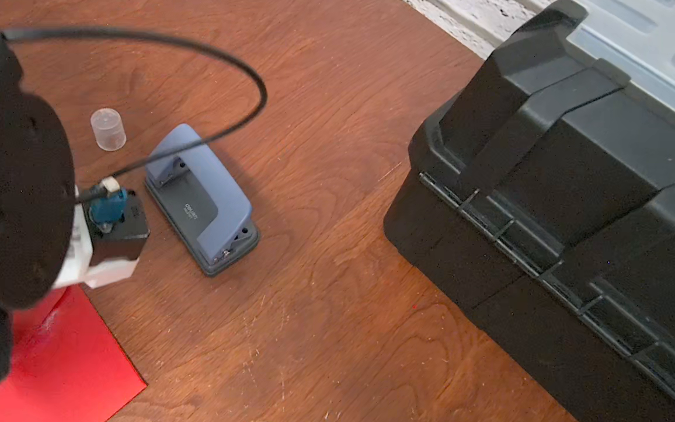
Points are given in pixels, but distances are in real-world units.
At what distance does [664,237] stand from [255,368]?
0.235m

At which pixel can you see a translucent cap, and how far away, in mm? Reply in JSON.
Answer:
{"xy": [107, 129], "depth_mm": 319}

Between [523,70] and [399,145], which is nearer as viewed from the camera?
[523,70]

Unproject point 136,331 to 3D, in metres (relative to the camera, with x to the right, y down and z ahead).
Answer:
(-0.146, 0.081, 0.258)

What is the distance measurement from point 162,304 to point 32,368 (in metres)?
0.093

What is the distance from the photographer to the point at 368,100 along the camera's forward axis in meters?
0.455

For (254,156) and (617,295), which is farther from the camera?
(254,156)

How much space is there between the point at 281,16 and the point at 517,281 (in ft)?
1.280

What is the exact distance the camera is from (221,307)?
287 mm

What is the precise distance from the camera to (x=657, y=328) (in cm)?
24.0

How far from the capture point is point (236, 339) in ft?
0.911

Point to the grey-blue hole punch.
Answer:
[199, 202]

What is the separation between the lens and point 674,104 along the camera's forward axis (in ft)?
0.739

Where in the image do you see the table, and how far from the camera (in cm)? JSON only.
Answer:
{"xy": [331, 297], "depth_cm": 31.8}

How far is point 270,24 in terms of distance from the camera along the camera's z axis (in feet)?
1.585

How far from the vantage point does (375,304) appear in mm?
326

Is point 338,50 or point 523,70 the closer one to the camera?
point 523,70

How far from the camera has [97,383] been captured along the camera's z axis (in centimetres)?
23.2

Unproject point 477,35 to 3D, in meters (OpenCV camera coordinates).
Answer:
(0.166, -0.200, 0.551)

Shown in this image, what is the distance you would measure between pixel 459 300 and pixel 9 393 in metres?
0.334
